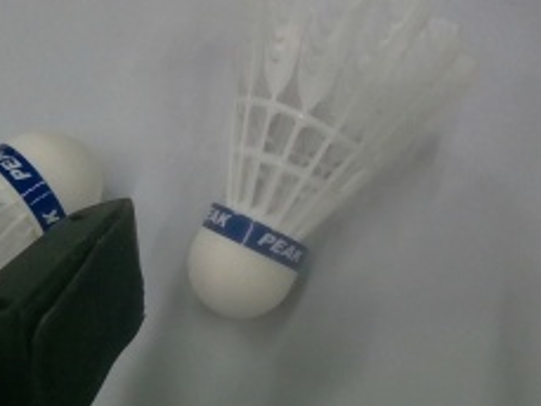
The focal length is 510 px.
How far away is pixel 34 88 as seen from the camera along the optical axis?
15.1 centimetres

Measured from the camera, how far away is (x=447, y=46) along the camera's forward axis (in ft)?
0.360

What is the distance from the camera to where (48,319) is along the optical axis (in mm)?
67

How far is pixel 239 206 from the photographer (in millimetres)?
117

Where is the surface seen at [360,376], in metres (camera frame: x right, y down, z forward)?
(0.023, 0.045, 0.132)

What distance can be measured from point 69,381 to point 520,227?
13.0 centimetres

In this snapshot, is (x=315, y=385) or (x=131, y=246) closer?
(x=131, y=246)

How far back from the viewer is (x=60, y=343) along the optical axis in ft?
0.230

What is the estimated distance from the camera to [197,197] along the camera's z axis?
0.144m

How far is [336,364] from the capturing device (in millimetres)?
132

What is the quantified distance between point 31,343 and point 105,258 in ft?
0.067

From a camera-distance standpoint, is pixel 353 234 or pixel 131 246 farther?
pixel 353 234

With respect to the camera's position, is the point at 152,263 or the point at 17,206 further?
the point at 152,263

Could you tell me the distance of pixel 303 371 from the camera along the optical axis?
0.131 m

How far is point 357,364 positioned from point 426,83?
7.3 centimetres

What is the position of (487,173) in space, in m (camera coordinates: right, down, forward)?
(0.068, -0.009, 0.155)

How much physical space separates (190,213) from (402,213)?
0.200 feet
